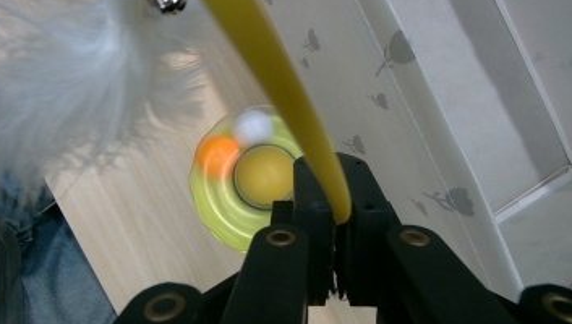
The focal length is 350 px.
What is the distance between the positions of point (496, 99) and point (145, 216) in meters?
0.414

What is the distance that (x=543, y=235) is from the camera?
33.4 cm

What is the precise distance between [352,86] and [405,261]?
21.1cm

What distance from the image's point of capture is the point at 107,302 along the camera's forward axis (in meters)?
0.362

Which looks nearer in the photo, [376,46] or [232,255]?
[376,46]

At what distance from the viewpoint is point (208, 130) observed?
36.3 cm

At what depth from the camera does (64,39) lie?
0.346 meters

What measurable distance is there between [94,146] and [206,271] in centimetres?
16.4

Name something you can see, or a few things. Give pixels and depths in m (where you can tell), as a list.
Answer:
- white ball (256,125)
- open box (473,88): 0.407 m
- track (221,201): 0.169 m
- orange ball (216,156)
- white feather (75,72): 0.346 m
- thin yellow wand (277,72)

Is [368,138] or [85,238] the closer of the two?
[368,138]

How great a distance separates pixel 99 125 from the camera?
34.7 centimetres

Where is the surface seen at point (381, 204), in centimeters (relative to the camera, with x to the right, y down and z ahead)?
(2.2, 1.0, 8.1)

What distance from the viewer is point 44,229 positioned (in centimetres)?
39.5

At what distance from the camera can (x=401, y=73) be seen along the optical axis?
0.200 meters

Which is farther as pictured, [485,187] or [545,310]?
[485,187]

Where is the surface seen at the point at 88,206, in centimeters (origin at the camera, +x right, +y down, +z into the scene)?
(-18.9, 4.3, 34.2)

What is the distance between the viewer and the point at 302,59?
1.092 feet
